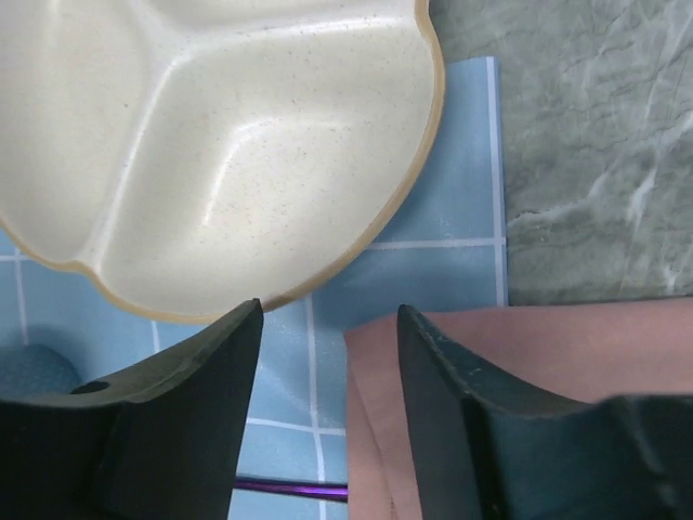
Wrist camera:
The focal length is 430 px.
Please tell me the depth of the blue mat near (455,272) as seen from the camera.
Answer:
Maybe 17.4 centimetres.
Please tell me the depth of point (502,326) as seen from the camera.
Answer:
Maybe 16.8 centimetres.
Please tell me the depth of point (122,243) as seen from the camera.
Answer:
Maybe 17.7 centimetres.
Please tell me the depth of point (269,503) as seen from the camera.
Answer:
Maybe 20.3 centimetres.
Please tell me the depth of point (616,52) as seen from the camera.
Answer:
Maybe 16.0 centimetres.
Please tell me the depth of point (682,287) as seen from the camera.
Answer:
Maybe 16.1 centimetres.
